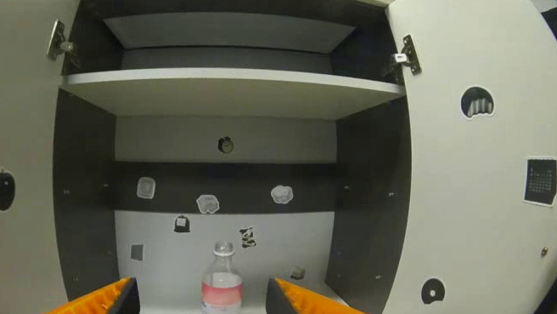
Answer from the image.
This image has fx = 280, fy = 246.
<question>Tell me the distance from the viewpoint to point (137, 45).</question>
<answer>19.3 inches</answer>
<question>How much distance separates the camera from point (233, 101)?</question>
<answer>16.6 inches</answer>
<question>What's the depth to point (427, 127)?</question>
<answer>12.0 inches</answer>
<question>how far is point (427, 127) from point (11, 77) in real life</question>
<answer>18.2 inches</answer>
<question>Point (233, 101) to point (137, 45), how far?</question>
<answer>11.7 inches</answer>
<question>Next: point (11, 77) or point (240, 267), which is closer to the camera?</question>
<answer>Point (11, 77)</answer>
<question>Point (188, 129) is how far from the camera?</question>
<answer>20.4 inches</answer>
